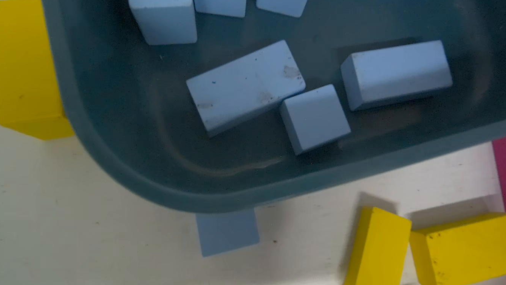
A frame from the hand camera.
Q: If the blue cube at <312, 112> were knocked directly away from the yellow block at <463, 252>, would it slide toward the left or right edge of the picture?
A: left
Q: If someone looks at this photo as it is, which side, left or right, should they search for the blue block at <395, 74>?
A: right
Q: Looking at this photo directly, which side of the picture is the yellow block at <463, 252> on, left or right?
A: right
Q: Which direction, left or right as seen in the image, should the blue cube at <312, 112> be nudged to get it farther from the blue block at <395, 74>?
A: left
